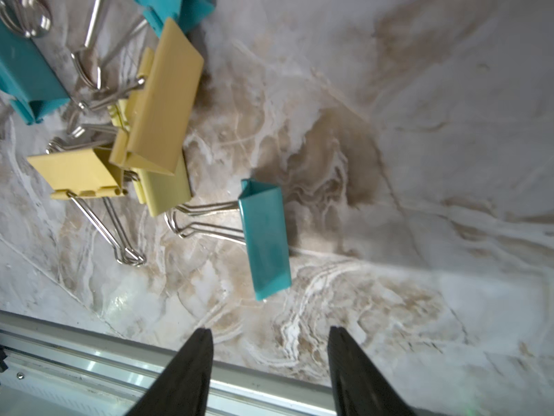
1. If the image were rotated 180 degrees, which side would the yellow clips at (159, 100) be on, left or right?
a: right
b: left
a
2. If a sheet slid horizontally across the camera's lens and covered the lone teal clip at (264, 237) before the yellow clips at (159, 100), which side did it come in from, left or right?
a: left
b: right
b
